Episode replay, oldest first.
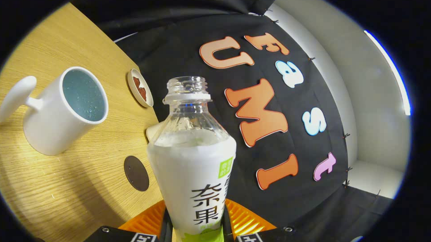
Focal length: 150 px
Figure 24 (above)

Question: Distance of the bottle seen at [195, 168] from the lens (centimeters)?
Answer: Depth: 7.1 centimeters.

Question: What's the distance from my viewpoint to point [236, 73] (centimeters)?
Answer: 73.6 centimeters.

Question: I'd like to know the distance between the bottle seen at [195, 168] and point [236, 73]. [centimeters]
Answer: Estimated: 74.5 centimeters.

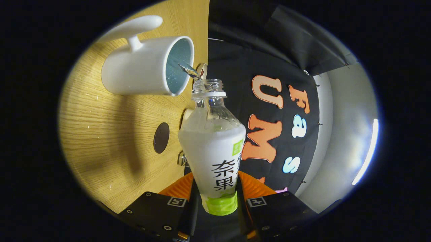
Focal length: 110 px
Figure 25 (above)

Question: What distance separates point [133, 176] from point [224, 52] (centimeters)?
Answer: About 97.3 centimeters.

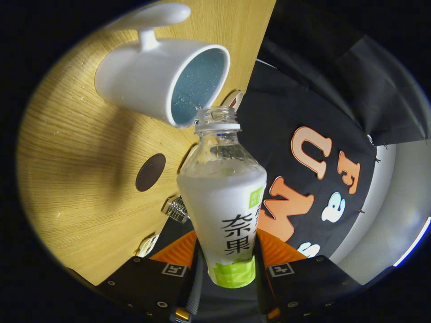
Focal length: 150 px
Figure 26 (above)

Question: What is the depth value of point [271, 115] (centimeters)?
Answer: About 69.0 centimeters.

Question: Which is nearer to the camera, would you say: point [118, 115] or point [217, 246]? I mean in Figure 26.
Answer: That's point [217, 246].

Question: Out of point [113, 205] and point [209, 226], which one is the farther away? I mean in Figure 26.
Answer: Point [113, 205].

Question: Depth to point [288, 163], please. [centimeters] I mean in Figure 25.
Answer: Depth: 71.5 centimeters.

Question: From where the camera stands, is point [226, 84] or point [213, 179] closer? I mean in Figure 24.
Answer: That would be point [213, 179].

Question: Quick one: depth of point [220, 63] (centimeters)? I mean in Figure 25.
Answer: Around 68.1 centimeters.

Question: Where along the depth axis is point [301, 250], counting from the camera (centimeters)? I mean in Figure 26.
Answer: About 58.9 centimeters.

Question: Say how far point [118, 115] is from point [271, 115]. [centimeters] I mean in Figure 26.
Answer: The distance is about 71.2 centimeters.

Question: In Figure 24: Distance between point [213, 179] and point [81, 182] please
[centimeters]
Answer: It's about 19.8 centimeters.

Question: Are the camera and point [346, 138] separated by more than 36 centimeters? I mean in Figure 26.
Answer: Yes

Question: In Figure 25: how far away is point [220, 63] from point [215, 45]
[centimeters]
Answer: Straight line: 23.9 centimeters.

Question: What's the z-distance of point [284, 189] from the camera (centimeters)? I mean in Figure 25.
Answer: Estimated at 72.2 centimeters.

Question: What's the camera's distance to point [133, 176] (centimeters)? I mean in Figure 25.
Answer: Around 15.6 centimeters.

